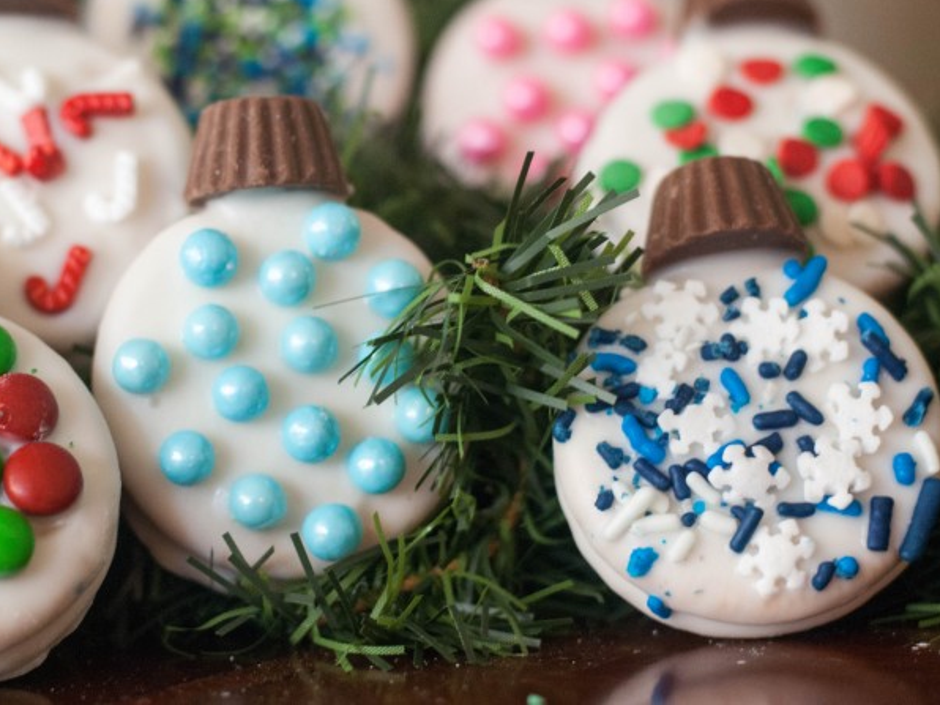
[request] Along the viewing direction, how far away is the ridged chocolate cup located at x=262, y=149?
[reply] about 35.8 cm
